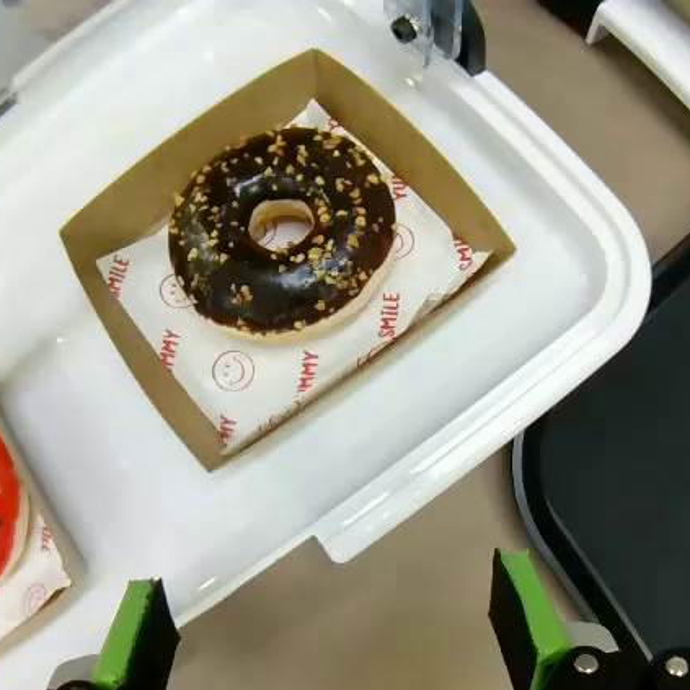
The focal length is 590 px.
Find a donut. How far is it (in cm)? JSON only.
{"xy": [283, 294], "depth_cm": 21.5}
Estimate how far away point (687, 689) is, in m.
0.082
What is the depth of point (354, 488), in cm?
23.4
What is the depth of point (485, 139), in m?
0.234
